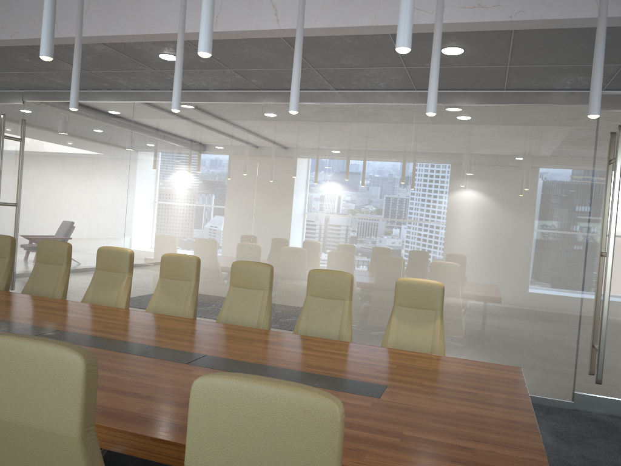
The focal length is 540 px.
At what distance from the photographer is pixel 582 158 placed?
592cm

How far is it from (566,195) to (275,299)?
12.1ft

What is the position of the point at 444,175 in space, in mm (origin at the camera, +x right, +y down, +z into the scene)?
(1590, -679, 6367)

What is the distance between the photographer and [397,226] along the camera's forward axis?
654 centimetres

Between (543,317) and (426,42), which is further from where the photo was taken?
(543,317)

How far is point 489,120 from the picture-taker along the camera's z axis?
20.4 feet

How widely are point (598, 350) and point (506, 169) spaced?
2.18 m

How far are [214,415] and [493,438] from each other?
1.61 m

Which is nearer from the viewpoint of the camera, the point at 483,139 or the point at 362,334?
the point at 483,139

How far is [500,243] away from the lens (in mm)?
6178

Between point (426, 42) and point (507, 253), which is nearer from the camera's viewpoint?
point (426, 42)

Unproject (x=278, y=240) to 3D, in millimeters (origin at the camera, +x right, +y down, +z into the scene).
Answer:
(-415, 99, 7014)

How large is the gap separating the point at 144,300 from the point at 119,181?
5.72ft

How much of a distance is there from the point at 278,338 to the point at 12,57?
16.1 ft

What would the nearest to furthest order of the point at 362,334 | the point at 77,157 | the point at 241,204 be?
1. the point at 362,334
2. the point at 241,204
3. the point at 77,157

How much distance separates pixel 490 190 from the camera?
6210mm

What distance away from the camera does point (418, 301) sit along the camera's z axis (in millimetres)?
4769

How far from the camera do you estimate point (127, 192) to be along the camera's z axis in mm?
7737

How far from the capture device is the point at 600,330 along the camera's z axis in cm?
568

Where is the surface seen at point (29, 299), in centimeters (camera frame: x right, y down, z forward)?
(-266, 63, 509)

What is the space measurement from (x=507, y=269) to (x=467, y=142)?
1.54 m

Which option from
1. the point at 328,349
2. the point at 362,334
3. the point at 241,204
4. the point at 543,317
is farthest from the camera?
the point at 241,204

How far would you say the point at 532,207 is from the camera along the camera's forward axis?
6072mm
